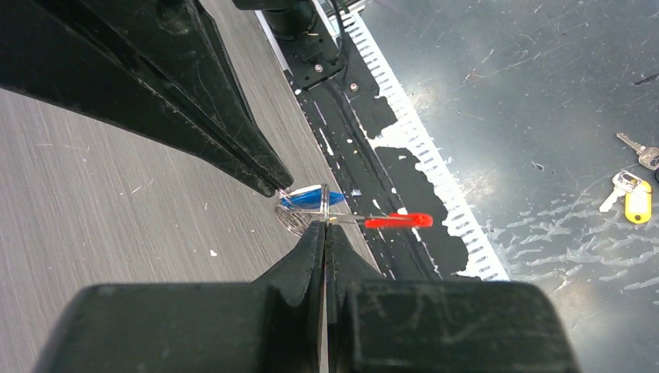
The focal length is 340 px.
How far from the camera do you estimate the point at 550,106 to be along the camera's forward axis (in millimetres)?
397

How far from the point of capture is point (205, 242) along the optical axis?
451 millimetres

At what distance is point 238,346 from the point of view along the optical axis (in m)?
0.031

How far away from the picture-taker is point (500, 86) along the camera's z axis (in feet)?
1.348

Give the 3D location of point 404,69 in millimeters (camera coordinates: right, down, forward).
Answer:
(98, -155, 436)

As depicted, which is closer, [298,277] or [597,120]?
[298,277]

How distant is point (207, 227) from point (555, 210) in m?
0.430

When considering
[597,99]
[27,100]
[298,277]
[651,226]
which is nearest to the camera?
[298,277]

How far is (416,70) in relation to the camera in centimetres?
43.3

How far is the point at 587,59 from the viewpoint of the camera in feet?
1.304

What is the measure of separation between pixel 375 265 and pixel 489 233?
0.137 meters

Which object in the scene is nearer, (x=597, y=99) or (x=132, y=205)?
(x=597, y=99)

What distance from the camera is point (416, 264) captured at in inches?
15.75

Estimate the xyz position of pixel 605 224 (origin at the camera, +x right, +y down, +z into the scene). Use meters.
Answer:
(0.308, 0.040, 0.370)

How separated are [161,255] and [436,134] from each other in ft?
1.311

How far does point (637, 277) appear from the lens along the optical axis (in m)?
0.357

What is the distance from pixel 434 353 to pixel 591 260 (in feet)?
1.453
